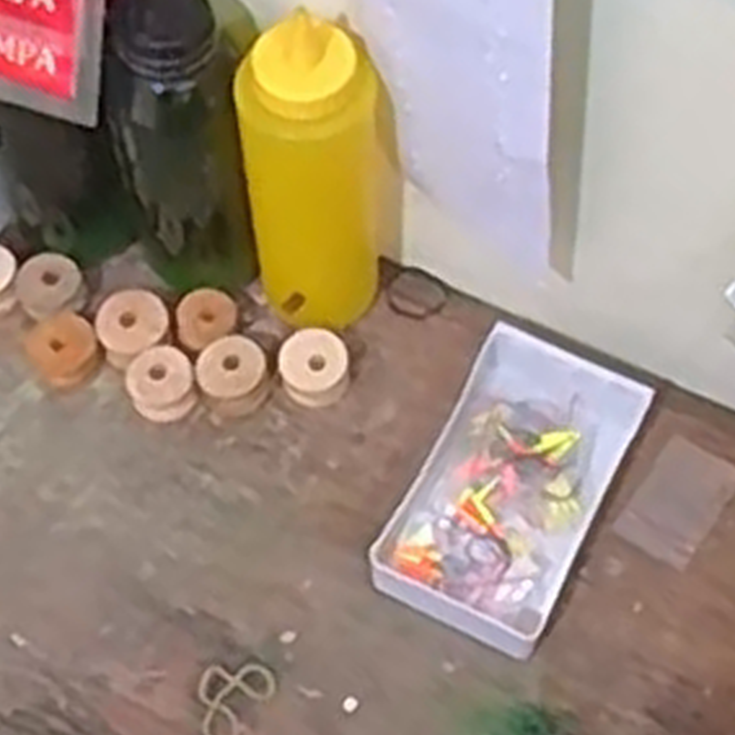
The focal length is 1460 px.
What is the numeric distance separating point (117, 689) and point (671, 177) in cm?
33.3

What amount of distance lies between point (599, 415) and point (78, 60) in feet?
0.967

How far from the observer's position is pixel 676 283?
0.653m

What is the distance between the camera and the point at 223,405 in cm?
72.3

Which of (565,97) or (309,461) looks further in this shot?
(309,461)

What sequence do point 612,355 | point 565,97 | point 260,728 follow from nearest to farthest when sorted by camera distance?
point 565,97 < point 260,728 < point 612,355

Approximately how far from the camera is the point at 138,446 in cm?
71.9

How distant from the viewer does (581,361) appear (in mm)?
714

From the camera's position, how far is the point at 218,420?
0.722m

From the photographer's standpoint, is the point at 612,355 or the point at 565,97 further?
the point at 612,355

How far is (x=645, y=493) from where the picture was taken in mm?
703

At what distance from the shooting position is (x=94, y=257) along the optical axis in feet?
2.515

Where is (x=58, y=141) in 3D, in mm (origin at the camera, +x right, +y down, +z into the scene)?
(-157, -115, 744)

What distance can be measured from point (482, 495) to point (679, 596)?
0.103 meters

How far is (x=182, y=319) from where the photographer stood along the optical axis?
723 millimetres

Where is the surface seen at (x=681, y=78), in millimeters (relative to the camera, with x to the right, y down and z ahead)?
(119, -109, 548)

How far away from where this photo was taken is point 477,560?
0.678 meters

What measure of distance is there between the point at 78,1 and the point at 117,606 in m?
0.276

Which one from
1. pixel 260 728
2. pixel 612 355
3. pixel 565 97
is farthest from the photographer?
pixel 612 355

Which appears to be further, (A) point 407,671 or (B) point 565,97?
(A) point 407,671

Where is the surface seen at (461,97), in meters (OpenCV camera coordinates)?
(0.038, -0.108, 0.581)

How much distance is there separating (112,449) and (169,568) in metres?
0.068

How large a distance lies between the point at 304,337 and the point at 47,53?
191 millimetres
